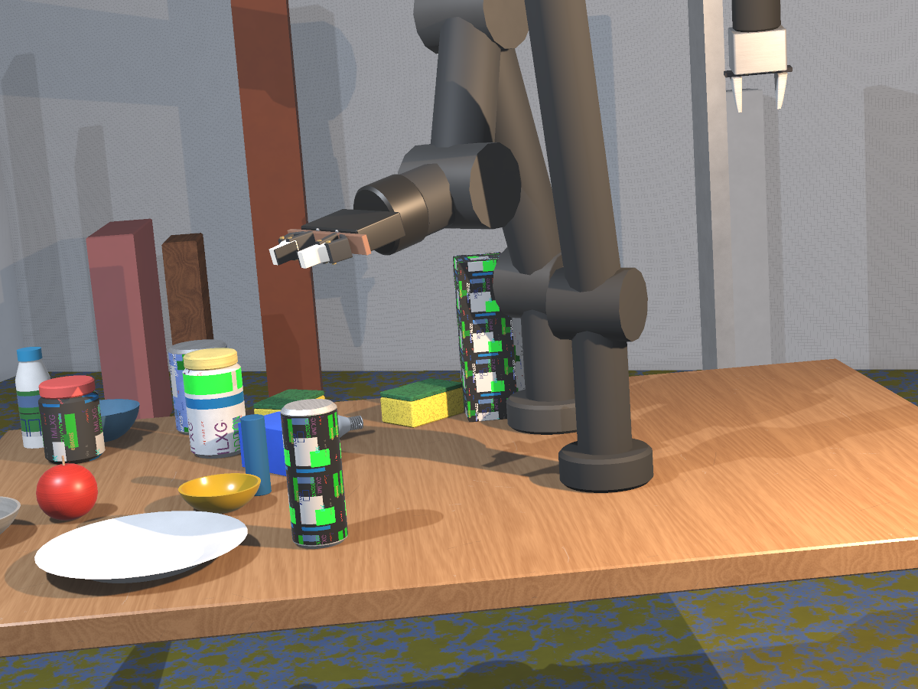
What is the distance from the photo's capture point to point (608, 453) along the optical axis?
152.6 cm

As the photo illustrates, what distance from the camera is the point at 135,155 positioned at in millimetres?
5498

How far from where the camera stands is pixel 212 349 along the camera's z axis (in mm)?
1790

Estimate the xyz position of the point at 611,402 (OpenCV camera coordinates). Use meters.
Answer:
(0.155, 0.059, 1.517)

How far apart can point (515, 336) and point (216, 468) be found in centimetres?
42.5

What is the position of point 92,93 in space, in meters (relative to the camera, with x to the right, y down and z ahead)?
(-1.345, -0.920, 5.500)

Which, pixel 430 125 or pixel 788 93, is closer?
pixel 788 93

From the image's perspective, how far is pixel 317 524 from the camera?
4.586ft

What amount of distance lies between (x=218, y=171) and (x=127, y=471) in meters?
3.783

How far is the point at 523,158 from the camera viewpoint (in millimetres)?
1681

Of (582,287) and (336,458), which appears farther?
(582,287)

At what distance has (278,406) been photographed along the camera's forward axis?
6.256 ft

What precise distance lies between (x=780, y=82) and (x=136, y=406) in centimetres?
91.9

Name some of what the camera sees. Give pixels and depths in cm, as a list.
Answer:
- sponge (421, 403): 184.6 cm
- jar (70, 419): 176.9 cm

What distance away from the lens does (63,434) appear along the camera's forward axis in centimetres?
177.1

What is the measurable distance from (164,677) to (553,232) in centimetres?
143.0

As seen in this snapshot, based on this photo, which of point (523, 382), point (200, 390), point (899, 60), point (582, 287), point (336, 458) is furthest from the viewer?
point (899, 60)

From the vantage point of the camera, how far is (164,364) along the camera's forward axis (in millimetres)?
4866
